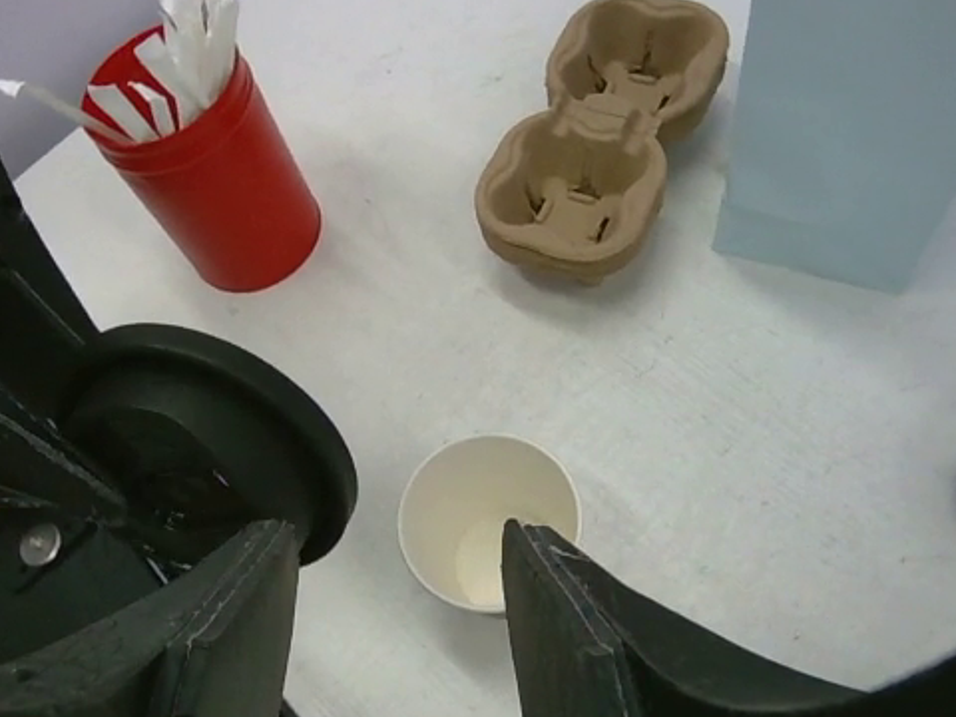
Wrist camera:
In camera-relative terms, what left/right, up/down and forward/back movement carries the light blue paper bag at <891, 42> to the position of the red cup at <222, 184>?
=> 0.320 meters left; 0.016 meters down; 0.156 meters forward
To bring the red cup to the tan pulp cup tray at <572, 182>, should the robot move it toward the left or the right side of the image?
=> Right
Tell me: is the light blue paper bag at <891, 42> closer to or farther from the camera than the tan pulp cup tray at <572, 182>?
=> Closer
